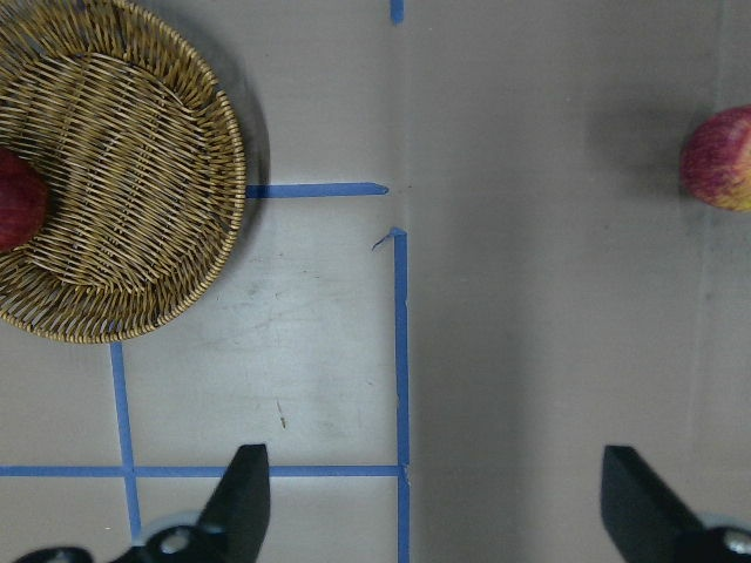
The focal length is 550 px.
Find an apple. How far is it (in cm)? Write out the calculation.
Pixel: (25, 192)
Edges: (24, 161), (24, 243)
Size in pixels = 243 - 161 = 82 px
Physical size ≈ 5.9 cm
Depth = focal length * physical size / size in pixels = 550 * 5.9 / 82 = 39.6 cm
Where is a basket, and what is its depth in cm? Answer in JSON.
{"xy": [115, 110], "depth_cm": 40.7}
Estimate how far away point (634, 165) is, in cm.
41.3
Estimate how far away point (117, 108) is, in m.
0.408
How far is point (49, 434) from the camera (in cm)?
46.6
